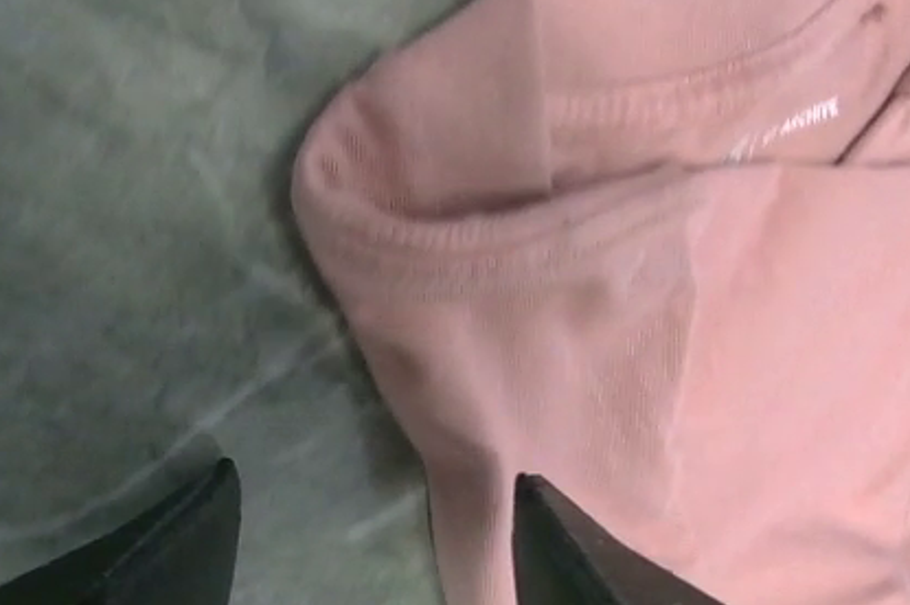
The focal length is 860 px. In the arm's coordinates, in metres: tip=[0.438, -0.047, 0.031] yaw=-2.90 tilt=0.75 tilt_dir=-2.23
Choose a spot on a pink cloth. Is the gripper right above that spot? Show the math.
Pink cloth: pixel (685, 248)
Where the gripper would land: (322, 449)
Offset right in the image ~ 0.069 m
Offset up in the image ~ 0.033 m
Image right, in the arm's axes = (cos(yaw), sin(yaw)) = (cos(-2.90), sin(-2.90)) = (-0.971, -0.239)
Image up, in the arm's axes = (-sin(yaw), cos(yaw)) = (0.239, -0.971)
Move = offset right * image right + offset up * image up = 0.069 * (-0.971, -0.239) + 0.033 * (0.239, -0.971) = (-0.059, -0.049) m
Goal = tip + move = (0.438, -0.047) + (-0.059, -0.049) = (0.379, -0.096) m
Length of the move = sqrt((-0.059)**2 + (-0.049)**2) = 0.077 m
Lined up (within 0.02 m)? 0.077 >= 0.02, so no
